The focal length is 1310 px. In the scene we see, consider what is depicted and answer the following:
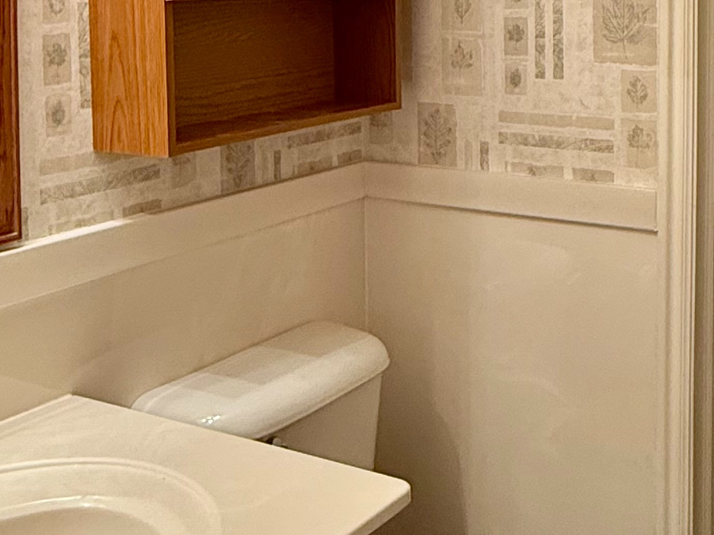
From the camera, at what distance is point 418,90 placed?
2.36 m

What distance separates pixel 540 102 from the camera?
222 centimetres

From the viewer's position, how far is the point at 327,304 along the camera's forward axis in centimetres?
242

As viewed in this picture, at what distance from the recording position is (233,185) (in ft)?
7.16

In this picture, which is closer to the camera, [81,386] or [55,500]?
[55,500]

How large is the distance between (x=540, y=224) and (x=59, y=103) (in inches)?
33.5

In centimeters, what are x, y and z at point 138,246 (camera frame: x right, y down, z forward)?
(-32, -3, 197)

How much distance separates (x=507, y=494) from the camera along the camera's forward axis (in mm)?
2395

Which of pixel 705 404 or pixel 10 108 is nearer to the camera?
pixel 10 108

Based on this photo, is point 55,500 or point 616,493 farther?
point 616,493

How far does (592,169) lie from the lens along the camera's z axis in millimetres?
2178

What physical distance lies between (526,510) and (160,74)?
3.52ft

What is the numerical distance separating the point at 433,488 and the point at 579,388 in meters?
0.39

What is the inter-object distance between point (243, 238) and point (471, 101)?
1.55 feet

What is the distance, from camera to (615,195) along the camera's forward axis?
2.15m

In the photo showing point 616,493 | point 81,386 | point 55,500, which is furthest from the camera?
point 616,493

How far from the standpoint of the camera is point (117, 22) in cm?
183

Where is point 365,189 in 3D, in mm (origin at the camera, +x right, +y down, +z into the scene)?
(17, -147, 2475)

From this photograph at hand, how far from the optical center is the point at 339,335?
2.25 m

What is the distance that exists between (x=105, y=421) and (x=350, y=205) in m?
0.79

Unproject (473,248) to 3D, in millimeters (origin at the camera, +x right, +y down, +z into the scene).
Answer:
(210, -35, 2362)

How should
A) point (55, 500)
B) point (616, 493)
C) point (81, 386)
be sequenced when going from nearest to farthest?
point (55, 500) → point (81, 386) → point (616, 493)

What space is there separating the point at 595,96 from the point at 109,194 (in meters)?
0.80
